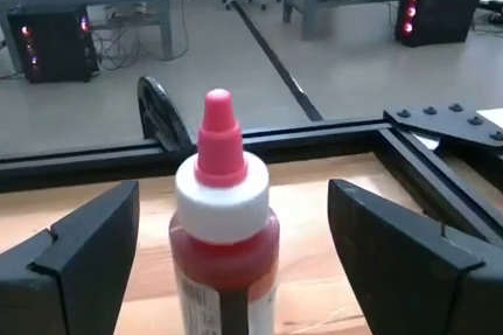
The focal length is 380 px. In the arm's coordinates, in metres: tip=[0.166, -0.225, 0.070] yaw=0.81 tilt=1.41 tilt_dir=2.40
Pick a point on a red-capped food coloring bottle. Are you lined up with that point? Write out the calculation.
Red-capped food coloring bottle: pixel (223, 222)
Going straight down, the gripper lands at: (238, 194)
Gap right in the image: about -0.005 m
Gap up in the image: about -0.010 m
Image right, in the arm's axes = (cos(yaw), sin(yaw)) = (cos(0.81), sin(0.81)) = (0.689, 0.724)
Image up, in the arm's axes = (-sin(yaw), cos(yaw)) = (-0.724, 0.689)
Move = gap right * image right + gap up * image up = -0.005 * (0.689, 0.724) + (-0.010) * (-0.724, 0.689) = (0.004, -0.011) m
New position = tip + move = (0.166, -0.225) + (0.004, -0.011) = (0.170, -0.236) m
Distance to move = sqrt(0.004^2 + (-0.011)^2) = 0.012 m
Lined up (within 0.02 m)? 0.012 < 0.02, so yes
